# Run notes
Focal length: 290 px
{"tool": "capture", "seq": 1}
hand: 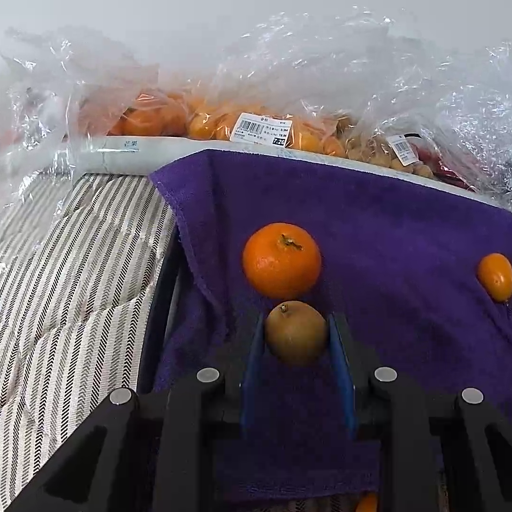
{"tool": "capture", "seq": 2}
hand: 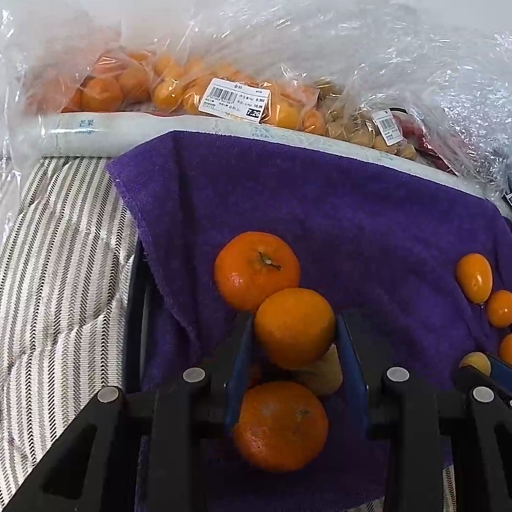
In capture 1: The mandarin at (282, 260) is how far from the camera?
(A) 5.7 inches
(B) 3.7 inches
A

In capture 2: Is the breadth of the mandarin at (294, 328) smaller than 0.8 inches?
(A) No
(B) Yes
A

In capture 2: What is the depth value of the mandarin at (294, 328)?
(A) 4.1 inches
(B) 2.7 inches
A

